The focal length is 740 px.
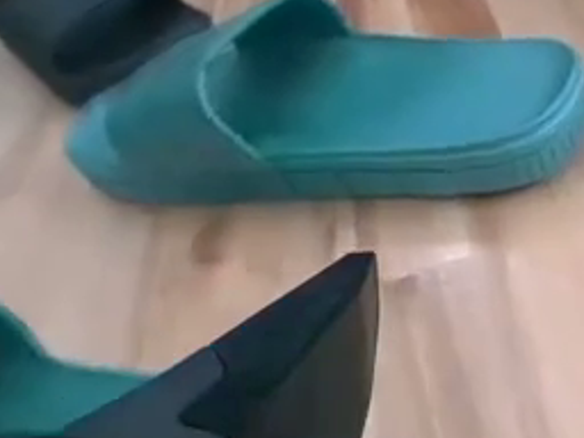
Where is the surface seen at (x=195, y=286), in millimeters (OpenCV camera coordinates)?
(-37, 27, 324)

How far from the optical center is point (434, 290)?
10.47 inches

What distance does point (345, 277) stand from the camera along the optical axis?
3.81 inches

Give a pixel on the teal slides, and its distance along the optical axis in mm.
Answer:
(343, 106), 335 mm

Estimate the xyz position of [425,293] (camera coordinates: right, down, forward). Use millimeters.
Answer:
(48, 27, 267)

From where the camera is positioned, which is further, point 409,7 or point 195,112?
point 409,7

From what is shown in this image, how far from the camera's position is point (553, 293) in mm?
242

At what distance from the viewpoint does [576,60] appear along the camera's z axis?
0.919 feet

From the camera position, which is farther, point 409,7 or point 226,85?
point 409,7

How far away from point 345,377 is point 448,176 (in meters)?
0.208

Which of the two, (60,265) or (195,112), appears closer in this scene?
(195,112)

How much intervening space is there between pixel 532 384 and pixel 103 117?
240 millimetres

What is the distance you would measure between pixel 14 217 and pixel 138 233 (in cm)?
8.9

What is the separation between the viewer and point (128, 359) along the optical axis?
0.309 metres

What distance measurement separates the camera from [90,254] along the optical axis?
372 millimetres

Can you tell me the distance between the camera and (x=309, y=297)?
3.58 inches

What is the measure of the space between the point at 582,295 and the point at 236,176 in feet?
0.525

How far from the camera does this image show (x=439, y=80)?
0.316m
